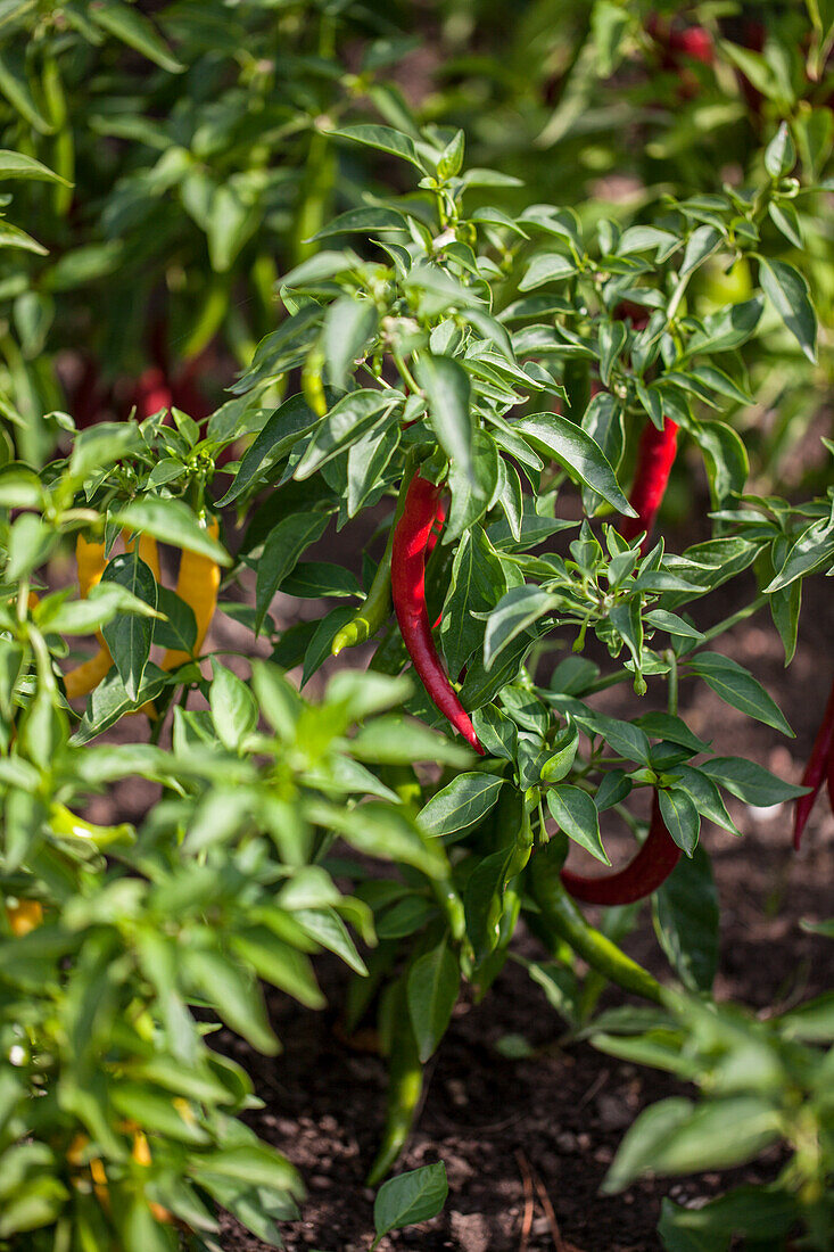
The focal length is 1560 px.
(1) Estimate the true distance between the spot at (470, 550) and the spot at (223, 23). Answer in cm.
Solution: About 43.2 cm.
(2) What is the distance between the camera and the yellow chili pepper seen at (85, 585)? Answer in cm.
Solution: About 65.7 cm.
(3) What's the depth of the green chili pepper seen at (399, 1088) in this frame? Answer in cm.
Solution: About 69.7 cm.
